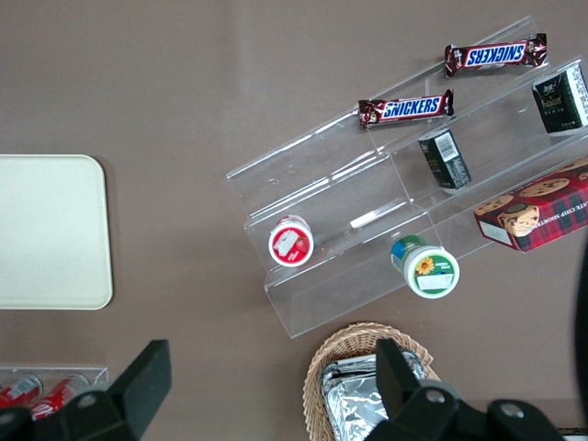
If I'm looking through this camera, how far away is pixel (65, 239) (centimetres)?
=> 59.5 cm
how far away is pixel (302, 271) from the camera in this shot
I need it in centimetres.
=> 51.5 cm
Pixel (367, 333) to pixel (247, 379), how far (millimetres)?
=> 221 mm
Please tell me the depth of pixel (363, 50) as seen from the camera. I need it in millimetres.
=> 536 mm
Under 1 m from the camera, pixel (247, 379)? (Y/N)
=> Y
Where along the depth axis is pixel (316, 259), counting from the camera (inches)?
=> 21.6 in
